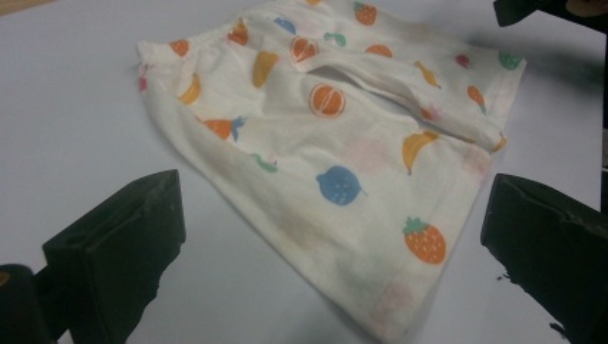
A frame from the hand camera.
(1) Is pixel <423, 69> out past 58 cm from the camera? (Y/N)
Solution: N
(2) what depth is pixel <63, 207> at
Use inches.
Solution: 6.7 in
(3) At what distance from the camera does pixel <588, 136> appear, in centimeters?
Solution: 26.2 cm
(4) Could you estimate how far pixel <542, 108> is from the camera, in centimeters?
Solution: 28.2 cm
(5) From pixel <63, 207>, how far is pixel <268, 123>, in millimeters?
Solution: 131 mm
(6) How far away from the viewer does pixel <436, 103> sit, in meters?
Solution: 0.256 m
